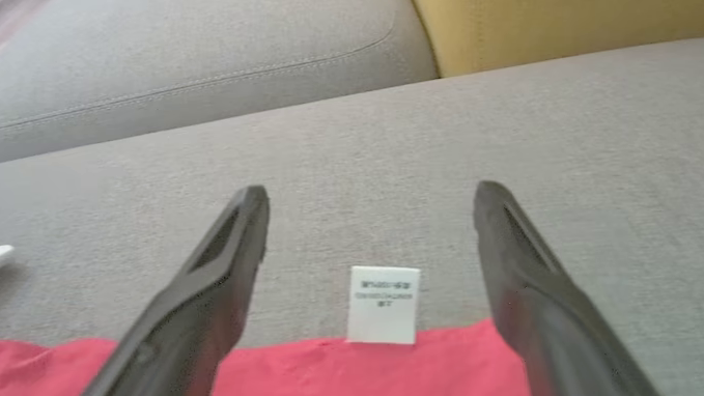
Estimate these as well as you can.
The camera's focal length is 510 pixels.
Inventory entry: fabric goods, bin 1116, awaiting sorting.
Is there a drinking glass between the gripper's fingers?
No, there isn't.
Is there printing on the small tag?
Yes, there is.
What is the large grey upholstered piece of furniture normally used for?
It is normally used for sitting or lounging on.
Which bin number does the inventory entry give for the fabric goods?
Bin 1116
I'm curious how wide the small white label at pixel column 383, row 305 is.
approximately 2.8 cm
